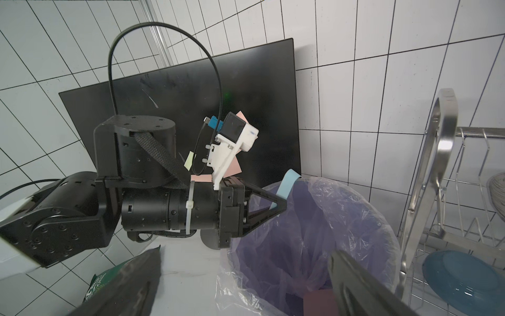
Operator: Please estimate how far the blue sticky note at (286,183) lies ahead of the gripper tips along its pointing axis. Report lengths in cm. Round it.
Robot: 13 cm.
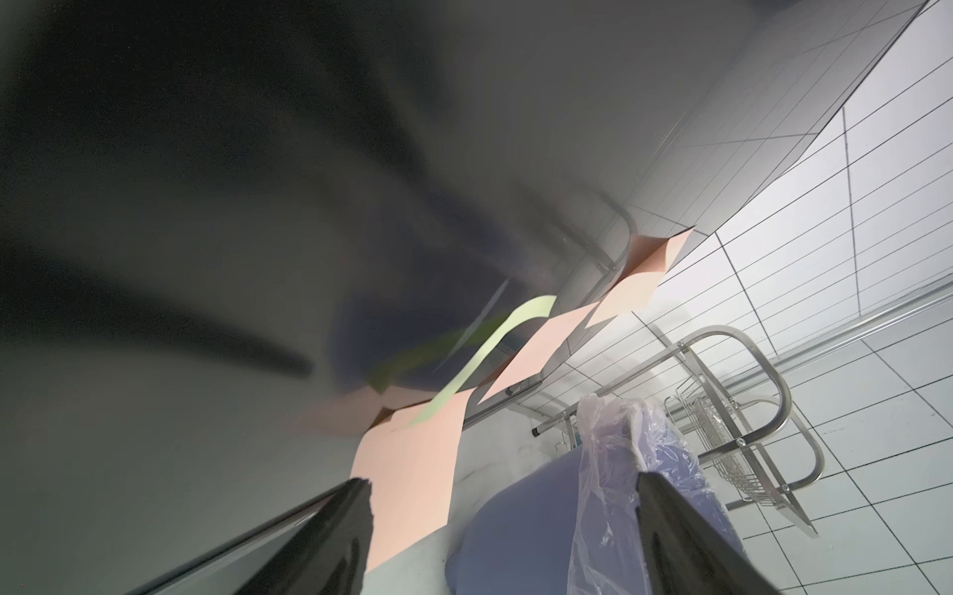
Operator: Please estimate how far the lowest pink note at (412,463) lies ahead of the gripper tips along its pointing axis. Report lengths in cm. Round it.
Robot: 5 cm.
